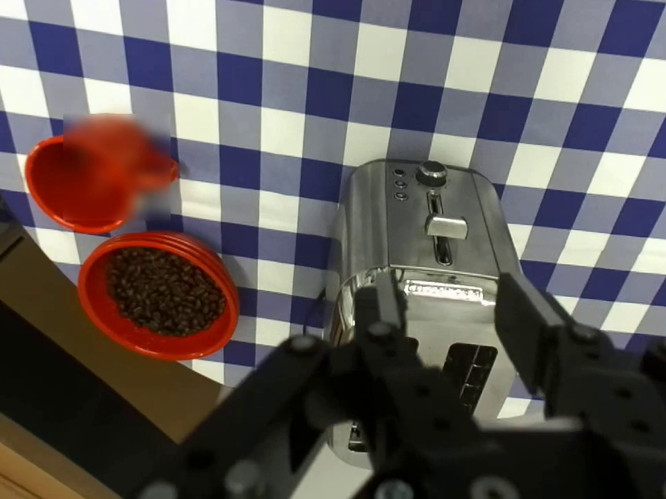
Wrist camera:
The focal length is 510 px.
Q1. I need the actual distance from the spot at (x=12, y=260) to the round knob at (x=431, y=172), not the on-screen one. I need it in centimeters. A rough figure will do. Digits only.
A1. 83

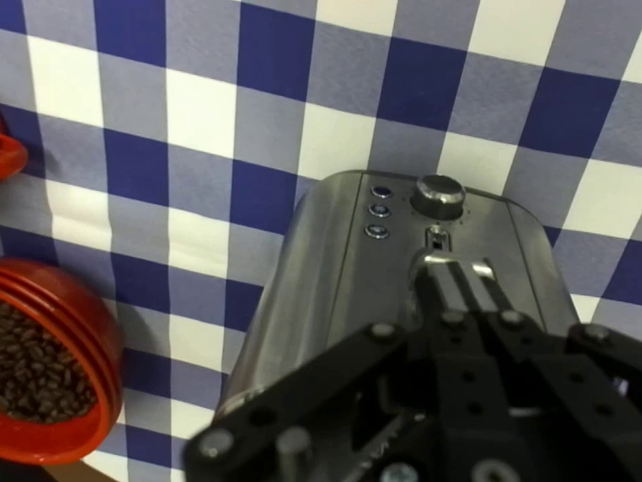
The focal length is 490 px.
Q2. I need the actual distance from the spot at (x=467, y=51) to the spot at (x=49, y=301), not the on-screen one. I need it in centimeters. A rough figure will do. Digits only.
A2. 28

